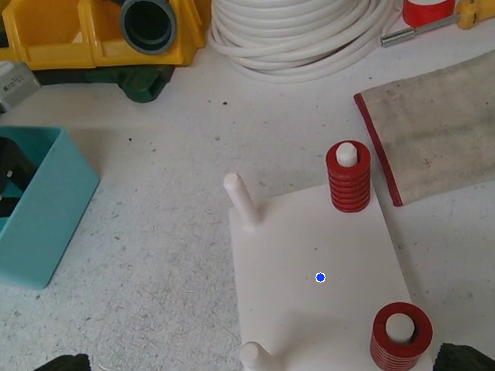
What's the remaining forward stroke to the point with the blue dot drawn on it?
6.8 inches or so.
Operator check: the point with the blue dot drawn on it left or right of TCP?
Hmm, right.
